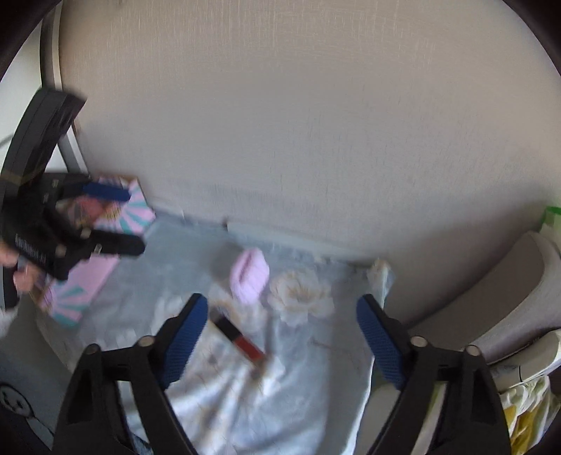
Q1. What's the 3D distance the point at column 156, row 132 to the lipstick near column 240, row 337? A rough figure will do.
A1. 35 cm

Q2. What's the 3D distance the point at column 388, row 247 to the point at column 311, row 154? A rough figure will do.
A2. 21 cm

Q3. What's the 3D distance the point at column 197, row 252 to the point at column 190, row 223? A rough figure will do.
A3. 7 cm

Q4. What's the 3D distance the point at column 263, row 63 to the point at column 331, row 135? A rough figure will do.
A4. 12 cm

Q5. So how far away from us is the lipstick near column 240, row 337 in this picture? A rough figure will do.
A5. 29 cm

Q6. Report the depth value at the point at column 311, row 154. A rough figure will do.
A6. 26 cm

